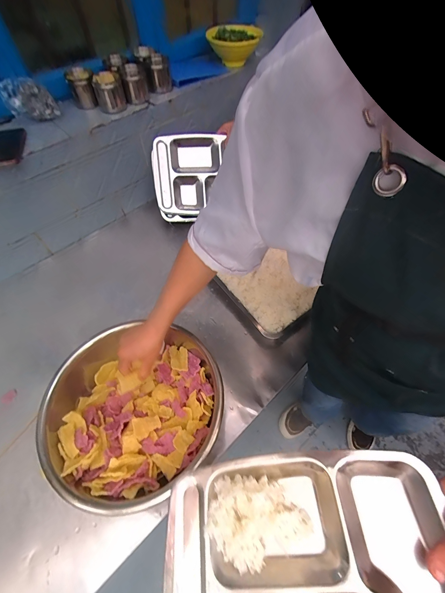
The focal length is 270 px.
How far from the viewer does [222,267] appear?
44.1 cm

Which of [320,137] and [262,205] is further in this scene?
[262,205]

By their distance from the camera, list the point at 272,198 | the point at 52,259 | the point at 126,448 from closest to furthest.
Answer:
the point at 272,198
the point at 126,448
the point at 52,259

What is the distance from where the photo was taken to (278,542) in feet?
1.12

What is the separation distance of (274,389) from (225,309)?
269 millimetres

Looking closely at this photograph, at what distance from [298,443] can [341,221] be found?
3.973 feet

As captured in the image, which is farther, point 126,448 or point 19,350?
point 19,350

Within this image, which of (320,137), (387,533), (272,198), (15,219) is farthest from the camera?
(15,219)

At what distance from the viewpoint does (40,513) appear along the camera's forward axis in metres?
0.54

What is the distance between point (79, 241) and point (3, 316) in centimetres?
31.8

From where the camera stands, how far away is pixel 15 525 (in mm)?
534

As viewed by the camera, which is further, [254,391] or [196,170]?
[196,170]

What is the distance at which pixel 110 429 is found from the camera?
52.8cm

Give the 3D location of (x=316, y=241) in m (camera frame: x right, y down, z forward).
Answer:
(0.093, -0.055, 0.264)

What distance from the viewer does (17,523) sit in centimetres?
53.6

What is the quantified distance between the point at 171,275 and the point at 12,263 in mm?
639

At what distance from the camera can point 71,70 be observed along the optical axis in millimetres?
754

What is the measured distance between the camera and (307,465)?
366 millimetres

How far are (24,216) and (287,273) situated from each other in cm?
76.1

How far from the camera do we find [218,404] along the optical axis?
0.54 m

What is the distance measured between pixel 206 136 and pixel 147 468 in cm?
92.6

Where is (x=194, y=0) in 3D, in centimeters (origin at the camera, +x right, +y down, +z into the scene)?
(-10.3, -106.8, 95.9)

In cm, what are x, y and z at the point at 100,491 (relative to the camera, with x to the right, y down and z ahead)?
(-21.0, 33.5, 45.7)
